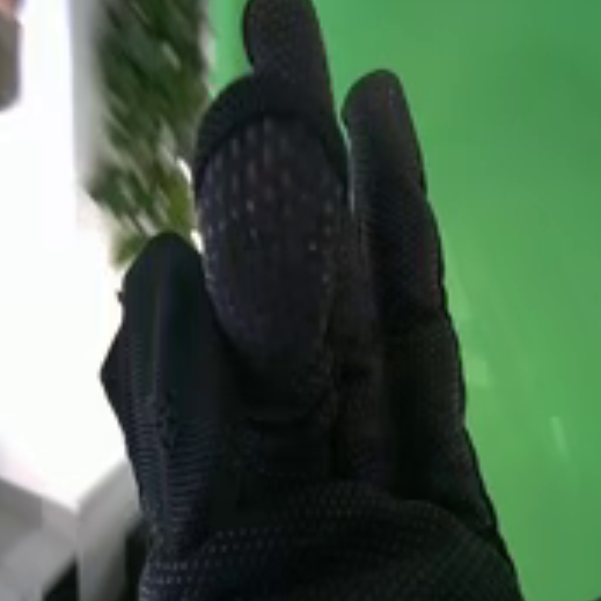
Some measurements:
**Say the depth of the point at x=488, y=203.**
1070 millimetres

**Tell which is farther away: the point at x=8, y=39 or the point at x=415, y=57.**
the point at x=8, y=39

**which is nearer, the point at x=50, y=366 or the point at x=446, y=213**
the point at x=446, y=213

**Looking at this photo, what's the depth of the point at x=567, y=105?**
987 millimetres

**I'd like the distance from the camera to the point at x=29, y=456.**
2744 millimetres

